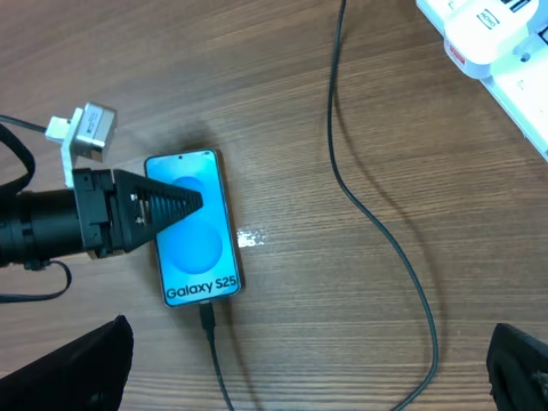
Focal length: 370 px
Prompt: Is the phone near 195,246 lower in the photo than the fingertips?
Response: No.

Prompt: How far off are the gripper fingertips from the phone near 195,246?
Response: 27.7 centimetres from the fingertips.

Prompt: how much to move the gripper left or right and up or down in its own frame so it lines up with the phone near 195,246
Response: You'd move 11.0 centimetres left and 11.0 centimetres down.

